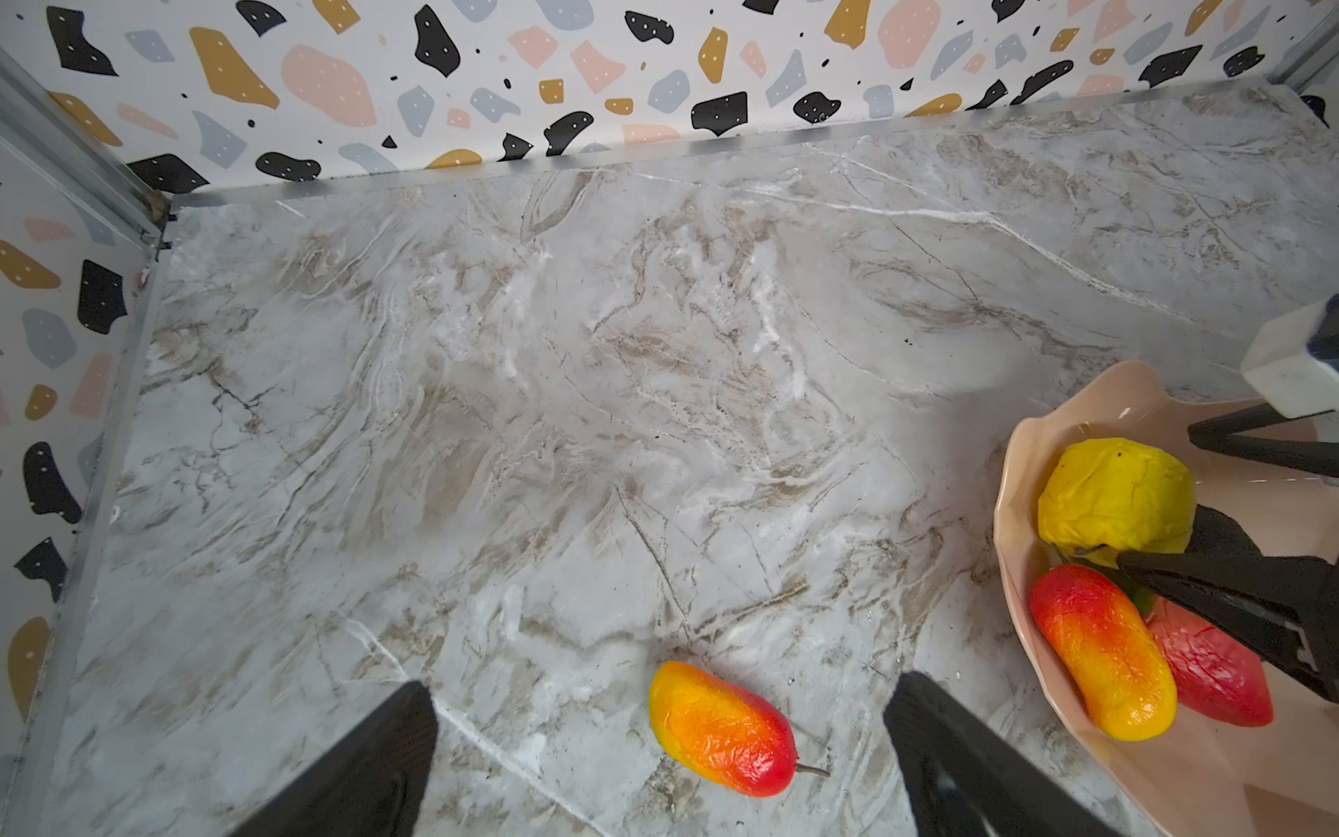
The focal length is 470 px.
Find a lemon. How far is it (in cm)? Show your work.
Position in the image: (1118, 498)
Edge pixels: (1100, 563), (1136, 443)
Span in pixels = sqrt((1136 - 1100)**2 + (563 - 443)**2) = 125 px
Physical span ~ 6.6 cm
Distance from the camera = focal length * physical span / span in pixels = 470 * 6.6 / 125 = 24.8 cm
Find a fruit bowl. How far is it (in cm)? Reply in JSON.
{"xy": [1201, 800], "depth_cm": 25.0}
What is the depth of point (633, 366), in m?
0.36
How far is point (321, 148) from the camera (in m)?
0.41
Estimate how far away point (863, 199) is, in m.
0.43
